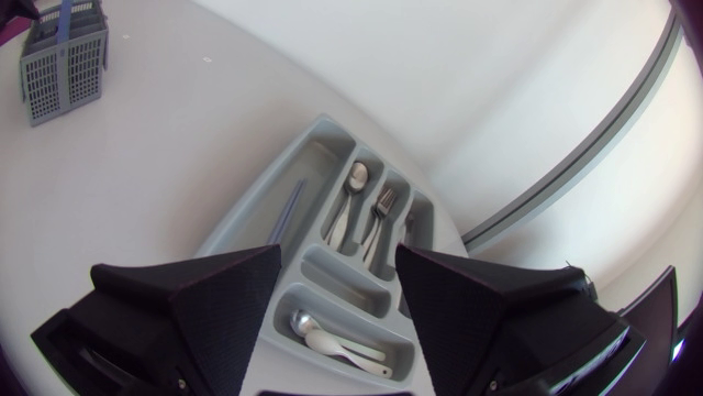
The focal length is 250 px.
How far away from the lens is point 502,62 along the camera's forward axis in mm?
515

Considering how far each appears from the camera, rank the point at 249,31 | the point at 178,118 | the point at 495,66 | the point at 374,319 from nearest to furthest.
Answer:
the point at 374,319 < the point at 178,118 < the point at 495,66 < the point at 249,31

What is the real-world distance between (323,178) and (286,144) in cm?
8.8

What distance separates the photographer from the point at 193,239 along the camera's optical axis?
0.234 meters

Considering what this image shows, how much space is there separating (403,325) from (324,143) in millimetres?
332

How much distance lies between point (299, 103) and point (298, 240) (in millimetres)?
350

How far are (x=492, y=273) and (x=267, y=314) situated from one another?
206 millimetres

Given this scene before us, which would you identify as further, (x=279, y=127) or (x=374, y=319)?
(x=279, y=127)

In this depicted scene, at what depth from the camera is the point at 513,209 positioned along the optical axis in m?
0.508

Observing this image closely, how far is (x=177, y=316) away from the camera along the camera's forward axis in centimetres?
3.8

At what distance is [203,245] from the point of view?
205 mm

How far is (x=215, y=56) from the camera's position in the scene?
0.463m

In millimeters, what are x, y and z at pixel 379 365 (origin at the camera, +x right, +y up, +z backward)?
(47, -222, -248)

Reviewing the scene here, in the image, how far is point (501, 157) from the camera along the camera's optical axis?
66.9 centimetres

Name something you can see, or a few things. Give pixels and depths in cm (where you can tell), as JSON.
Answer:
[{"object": "white spoon", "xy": [331, 340], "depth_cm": 24.0}, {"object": "fork", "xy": [379, 215], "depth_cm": 43.0}, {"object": "organizer", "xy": [244, 218]}]

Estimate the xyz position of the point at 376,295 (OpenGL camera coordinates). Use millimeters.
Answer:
(43, -137, -289)

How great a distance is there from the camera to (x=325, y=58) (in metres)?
0.655

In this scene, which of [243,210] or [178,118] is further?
[178,118]
